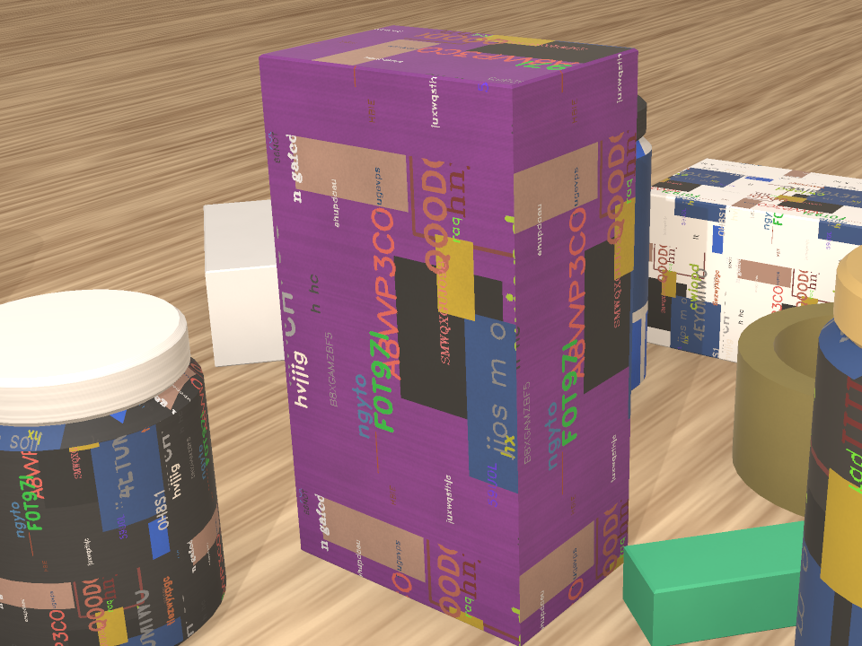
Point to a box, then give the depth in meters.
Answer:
(458, 311), 0.376 meters

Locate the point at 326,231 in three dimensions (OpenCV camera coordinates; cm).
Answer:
(-3.2, -2.8, 40.2)

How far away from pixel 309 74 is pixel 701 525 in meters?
0.21

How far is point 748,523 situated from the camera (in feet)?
1.53

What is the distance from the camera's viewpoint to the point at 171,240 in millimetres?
803

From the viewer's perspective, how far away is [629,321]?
1.356 feet

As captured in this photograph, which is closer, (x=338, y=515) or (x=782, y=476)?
(x=338, y=515)

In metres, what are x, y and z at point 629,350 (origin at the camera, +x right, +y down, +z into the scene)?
(0.064, 0.009, 0.417)

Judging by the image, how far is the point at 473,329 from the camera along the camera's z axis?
0.37 m

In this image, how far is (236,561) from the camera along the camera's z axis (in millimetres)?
457

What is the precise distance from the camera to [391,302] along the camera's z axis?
0.39 metres

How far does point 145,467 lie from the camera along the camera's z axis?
1.239 ft

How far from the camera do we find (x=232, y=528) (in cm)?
47.8

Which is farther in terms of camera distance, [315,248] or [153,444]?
[315,248]

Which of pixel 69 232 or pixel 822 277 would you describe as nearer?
pixel 822 277

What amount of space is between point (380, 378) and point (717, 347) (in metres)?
0.25

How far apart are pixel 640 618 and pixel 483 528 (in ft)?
0.20

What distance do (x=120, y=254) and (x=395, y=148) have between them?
447 mm
